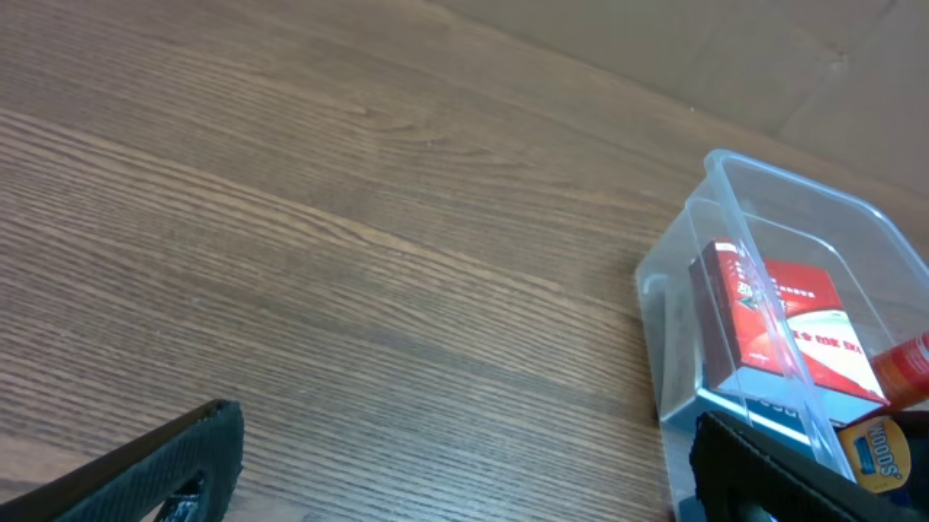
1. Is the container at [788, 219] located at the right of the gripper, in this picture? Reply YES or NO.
YES
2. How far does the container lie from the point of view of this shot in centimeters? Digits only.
30.5
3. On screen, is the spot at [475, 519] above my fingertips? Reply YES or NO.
NO
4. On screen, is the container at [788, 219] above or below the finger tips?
above
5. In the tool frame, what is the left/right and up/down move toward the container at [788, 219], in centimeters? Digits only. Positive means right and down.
21.0, 3.7
